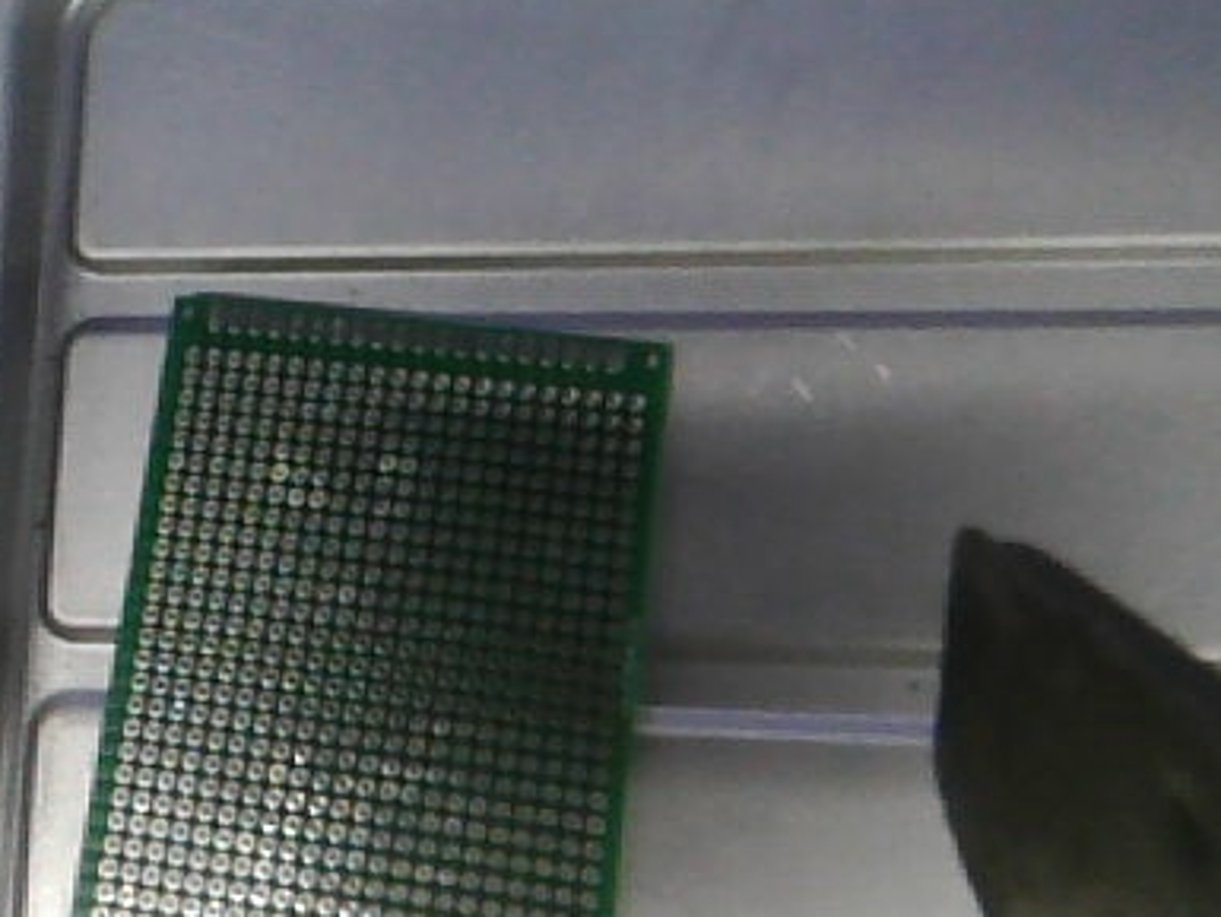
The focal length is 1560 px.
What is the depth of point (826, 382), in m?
0.176
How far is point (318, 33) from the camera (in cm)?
19.6
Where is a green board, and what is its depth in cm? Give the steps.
Pixel: (359, 794)
Edge pixels: (120, 653), (633, 712)
Apparent size = sqrt((633 - 120)^2 + (712 - 653)^2) = 516 px
Real size: about 5.9 cm
Depth = focal length * real size / apparent size = 1560 * 5.9 / 516 = 17.8 cm
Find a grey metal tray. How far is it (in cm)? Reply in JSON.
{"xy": [1010, 163], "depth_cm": 17.8}
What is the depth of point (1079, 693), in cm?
9.3
